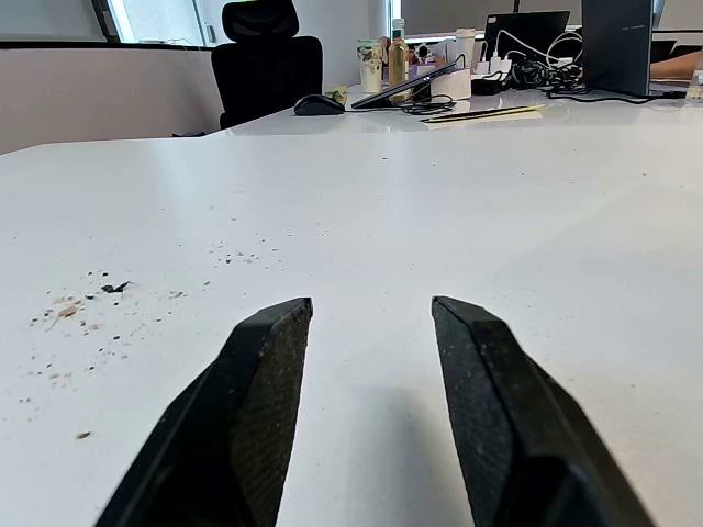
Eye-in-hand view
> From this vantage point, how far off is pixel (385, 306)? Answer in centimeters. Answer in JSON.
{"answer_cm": 16.0}
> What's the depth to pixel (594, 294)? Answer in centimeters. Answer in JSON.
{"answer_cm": 15.6}
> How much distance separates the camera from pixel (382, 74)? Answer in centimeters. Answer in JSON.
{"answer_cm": 112.6}
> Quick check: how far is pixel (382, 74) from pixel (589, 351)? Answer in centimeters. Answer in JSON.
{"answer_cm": 124.1}
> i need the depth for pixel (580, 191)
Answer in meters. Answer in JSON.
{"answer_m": 0.261}
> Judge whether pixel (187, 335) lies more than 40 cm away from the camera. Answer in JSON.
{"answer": false}
